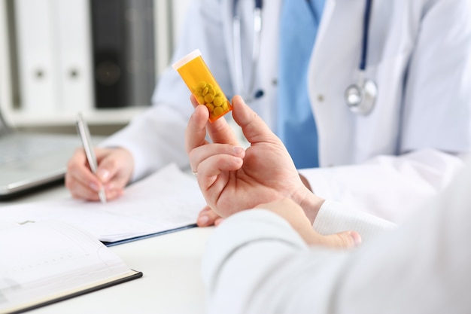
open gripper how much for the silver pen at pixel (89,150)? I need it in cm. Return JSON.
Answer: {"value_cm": 1.0}
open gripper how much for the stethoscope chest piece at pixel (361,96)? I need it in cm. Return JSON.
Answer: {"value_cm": 4.3}
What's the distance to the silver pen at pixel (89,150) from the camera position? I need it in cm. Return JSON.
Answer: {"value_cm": 101.2}
